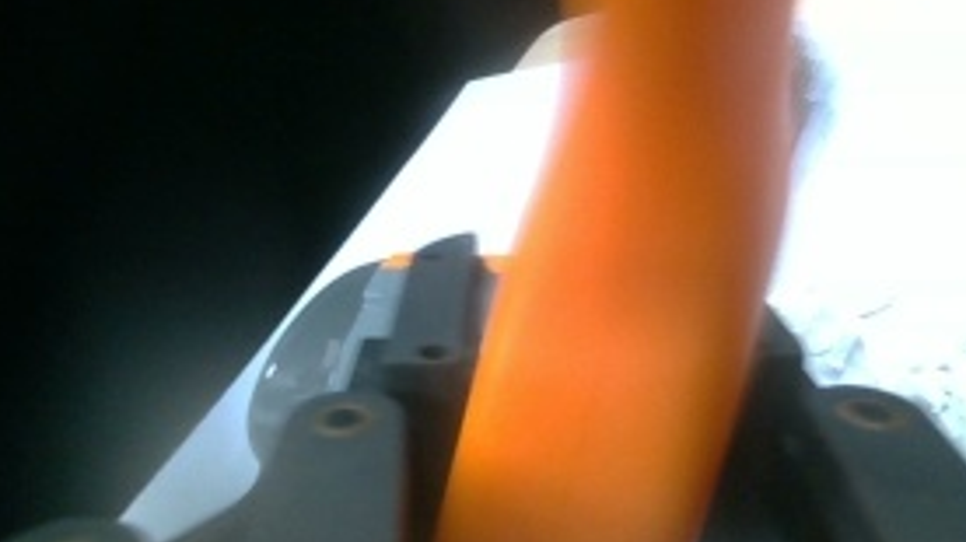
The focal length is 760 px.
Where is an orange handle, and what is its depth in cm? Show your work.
Position in the image: (624, 326)
Endpoints: (525, 229), (764, 283)
Size in pixels = sqrt((764 - 525)^2 + (283 - 229)^2) = 245 px
Actual size: about 2.6 cm
Depth = focal length * actual size / size in pixels = 760 * 2.6 / 245 = 8.1 cm
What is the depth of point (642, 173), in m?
0.077
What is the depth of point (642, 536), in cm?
7.4
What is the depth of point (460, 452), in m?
0.078
